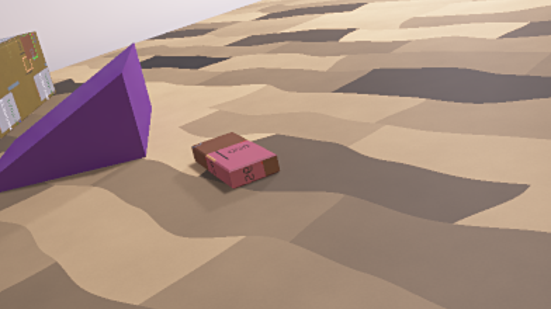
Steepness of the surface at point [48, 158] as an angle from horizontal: 90°
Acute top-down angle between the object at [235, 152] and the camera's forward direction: 23°
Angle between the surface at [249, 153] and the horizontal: 0°
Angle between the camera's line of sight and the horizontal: 21°
